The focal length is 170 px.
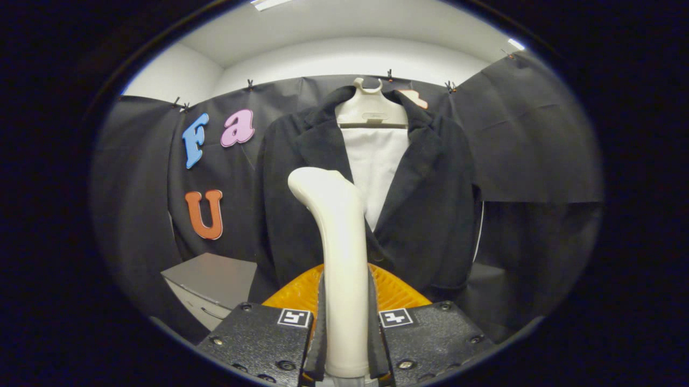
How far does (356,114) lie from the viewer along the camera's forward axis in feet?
0.904

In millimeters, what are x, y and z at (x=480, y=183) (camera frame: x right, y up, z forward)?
(598, 63, 618)

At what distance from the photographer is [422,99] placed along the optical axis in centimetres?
69.7

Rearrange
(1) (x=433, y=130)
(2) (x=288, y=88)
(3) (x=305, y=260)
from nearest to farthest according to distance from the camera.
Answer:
(3) (x=305, y=260)
(1) (x=433, y=130)
(2) (x=288, y=88)

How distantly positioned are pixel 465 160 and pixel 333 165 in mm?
238

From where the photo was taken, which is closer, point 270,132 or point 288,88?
point 270,132

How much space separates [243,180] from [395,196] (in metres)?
0.711

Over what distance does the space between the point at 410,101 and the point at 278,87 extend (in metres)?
0.749

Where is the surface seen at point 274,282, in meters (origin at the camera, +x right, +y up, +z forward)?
(-0.145, -0.193, 0.272)

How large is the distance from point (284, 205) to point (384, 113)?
0.248 meters

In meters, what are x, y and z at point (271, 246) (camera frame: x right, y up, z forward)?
(-0.124, -0.093, 0.244)

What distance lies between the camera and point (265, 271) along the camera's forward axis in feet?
0.910

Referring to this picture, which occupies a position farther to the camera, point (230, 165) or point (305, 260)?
point (230, 165)

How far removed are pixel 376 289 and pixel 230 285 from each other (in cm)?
48.8

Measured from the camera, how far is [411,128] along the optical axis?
0.847 ft

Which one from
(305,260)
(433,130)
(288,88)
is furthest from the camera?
(288,88)

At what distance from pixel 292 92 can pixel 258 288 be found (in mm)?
905

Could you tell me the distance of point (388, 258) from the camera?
0.727 ft

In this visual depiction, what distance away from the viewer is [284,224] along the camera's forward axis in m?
0.236

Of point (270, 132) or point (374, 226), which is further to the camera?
point (270, 132)

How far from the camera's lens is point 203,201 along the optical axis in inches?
26.00

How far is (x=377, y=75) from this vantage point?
0.694 metres

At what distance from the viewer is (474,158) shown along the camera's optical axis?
0.641m
